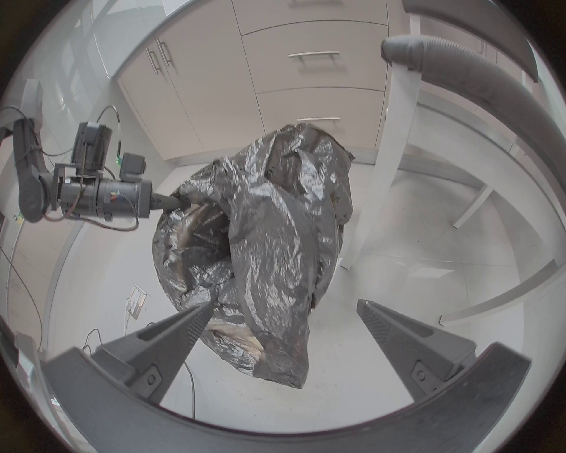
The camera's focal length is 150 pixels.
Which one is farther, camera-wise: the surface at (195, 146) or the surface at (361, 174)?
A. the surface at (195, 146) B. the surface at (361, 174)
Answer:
A
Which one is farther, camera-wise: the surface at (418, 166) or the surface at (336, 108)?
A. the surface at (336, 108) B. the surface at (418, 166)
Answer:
B
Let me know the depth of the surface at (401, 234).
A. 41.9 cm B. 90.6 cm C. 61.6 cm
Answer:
A
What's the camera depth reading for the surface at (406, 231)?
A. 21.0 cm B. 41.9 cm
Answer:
B
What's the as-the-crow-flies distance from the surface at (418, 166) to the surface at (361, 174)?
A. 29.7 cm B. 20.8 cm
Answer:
A
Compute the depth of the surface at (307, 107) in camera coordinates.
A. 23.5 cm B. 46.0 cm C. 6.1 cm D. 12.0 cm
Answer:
B
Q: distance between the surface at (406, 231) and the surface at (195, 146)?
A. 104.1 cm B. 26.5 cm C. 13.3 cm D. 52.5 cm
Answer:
A
